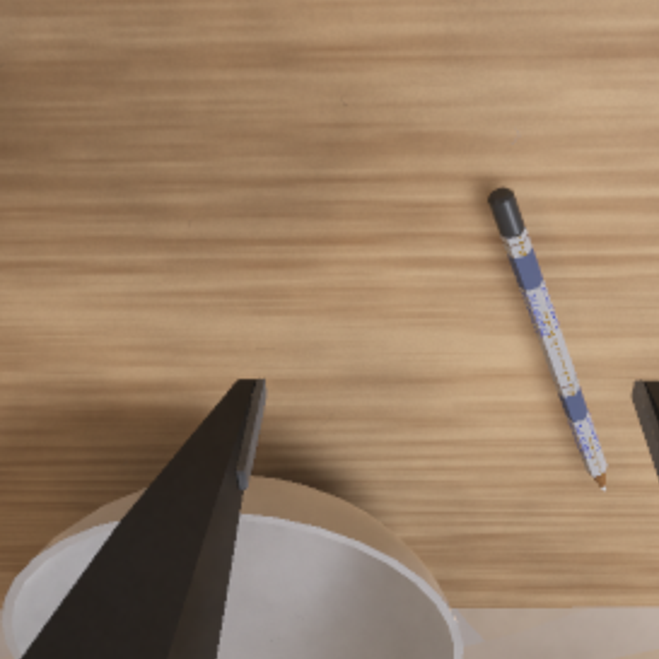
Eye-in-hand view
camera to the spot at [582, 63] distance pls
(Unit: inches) Around 6.7in
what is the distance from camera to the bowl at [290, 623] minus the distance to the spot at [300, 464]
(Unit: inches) Around 2.1in
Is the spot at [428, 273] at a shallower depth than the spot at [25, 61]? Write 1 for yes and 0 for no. 0
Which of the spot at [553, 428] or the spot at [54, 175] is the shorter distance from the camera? The spot at [54, 175]
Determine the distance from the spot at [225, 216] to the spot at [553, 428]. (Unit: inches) Around 5.0in
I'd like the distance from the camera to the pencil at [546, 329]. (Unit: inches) Around 8.5in
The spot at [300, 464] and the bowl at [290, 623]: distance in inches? Around 3.5in
